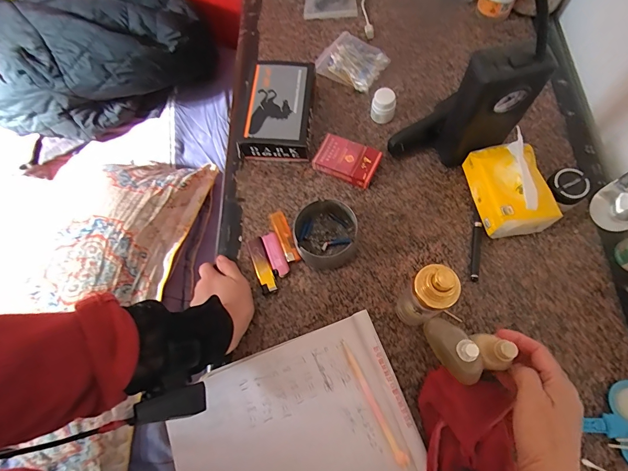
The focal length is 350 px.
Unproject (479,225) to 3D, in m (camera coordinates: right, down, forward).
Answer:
(0.229, -0.013, 0.478)

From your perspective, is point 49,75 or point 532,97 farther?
point 49,75

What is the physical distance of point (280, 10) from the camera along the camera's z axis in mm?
658

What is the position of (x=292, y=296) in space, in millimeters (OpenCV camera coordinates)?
(-28, 84, 480)

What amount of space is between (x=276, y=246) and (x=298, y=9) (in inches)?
18.32

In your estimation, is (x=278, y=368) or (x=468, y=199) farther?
(x=468, y=199)

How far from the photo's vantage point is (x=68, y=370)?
0.884ft

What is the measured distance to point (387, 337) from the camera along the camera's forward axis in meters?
0.447

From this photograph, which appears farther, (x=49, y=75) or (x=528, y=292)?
(x=49, y=75)

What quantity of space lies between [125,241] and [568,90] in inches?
33.28

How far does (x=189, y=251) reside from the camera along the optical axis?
0.843 metres

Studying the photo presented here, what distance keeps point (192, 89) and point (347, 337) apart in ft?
2.798

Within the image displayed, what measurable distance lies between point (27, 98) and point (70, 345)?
2.938 ft

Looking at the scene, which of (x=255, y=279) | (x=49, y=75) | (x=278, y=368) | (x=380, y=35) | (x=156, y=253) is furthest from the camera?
(x=49, y=75)

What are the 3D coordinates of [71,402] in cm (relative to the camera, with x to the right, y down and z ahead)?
(-18.8, 13.0, 28.1)

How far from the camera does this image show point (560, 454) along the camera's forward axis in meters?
0.285

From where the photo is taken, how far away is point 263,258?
1.596ft

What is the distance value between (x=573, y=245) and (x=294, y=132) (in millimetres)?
419

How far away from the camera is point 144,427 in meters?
0.666

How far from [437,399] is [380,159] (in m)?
0.326

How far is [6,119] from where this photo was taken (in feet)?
3.061

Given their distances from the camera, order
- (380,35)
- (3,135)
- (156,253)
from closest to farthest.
(380,35) → (156,253) → (3,135)

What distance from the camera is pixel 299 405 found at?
42.2cm
